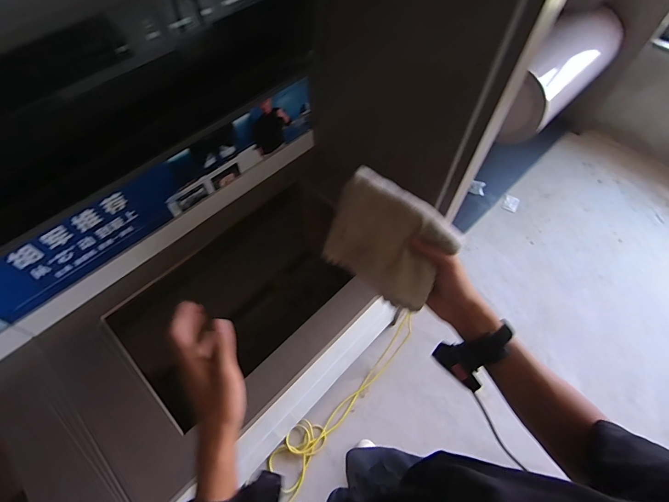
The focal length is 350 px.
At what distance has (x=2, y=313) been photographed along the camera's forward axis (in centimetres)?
73.3

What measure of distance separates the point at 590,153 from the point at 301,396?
6.585 ft

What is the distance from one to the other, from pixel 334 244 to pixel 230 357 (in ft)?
0.69

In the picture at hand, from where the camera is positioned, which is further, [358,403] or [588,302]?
[588,302]

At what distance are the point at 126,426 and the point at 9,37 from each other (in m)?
0.82

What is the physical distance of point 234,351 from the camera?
384 mm

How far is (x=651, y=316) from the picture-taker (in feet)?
5.10

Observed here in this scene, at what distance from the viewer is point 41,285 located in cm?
76.9

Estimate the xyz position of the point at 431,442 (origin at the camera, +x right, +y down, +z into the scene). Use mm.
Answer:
(375, 741, 1350)

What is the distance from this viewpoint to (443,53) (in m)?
0.69

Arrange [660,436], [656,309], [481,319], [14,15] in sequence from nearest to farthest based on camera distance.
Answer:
[481,319]
[14,15]
[660,436]
[656,309]

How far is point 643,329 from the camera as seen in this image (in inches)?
60.48

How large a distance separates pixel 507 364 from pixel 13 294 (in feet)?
3.09

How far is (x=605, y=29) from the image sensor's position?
1.63 meters

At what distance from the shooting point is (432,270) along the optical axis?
451 millimetres

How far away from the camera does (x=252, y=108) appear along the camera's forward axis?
892 mm

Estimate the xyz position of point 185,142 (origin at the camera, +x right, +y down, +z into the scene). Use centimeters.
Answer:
(-35.5, -26.0, 83.2)

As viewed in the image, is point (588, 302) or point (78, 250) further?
point (588, 302)

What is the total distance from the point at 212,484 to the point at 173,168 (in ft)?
2.29

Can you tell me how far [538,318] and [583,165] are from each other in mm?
939

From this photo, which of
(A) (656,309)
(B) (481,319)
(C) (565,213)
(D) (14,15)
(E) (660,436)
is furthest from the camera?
(C) (565,213)

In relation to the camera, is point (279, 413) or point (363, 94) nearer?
point (363, 94)

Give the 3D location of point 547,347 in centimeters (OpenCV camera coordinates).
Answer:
(96.1, 43.5, 156.6)
